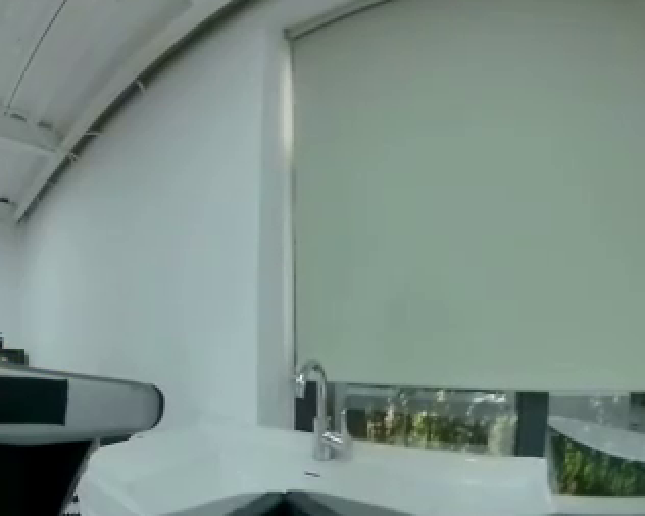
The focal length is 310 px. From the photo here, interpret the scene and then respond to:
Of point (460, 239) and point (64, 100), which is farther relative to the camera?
point (64, 100)

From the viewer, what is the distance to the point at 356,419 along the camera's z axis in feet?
3.520

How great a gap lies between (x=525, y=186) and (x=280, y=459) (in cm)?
98.9

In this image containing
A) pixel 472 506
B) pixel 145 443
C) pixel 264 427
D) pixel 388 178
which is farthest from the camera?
pixel 388 178

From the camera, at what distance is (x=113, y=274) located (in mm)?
1388

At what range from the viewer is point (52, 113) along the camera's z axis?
5.932ft

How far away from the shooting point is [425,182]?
94.2cm

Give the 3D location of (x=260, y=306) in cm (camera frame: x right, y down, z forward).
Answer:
(-19.1, 14.7, 92.2)

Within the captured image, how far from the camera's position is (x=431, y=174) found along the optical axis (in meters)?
0.939

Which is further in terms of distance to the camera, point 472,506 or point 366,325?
point 366,325

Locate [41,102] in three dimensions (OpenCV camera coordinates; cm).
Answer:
(-193.9, -126.7, 168.8)

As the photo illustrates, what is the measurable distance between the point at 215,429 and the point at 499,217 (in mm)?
1054

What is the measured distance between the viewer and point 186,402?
0.957m

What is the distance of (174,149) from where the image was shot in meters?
1.325

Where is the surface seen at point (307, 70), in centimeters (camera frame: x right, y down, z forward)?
(-5.1, -80.9, 128.4)

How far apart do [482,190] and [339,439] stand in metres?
0.774

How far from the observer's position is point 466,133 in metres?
0.918

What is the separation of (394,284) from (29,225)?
3860mm

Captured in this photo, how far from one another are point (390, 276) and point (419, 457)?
512 millimetres

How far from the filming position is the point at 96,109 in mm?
1716

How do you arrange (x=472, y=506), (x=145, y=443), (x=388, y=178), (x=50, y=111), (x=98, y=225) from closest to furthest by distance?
(x=472, y=506) → (x=145, y=443) → (x=388, y=178) → (x=98, y=225) → (x=50, y=111)

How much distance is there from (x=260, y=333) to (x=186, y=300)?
364 mm
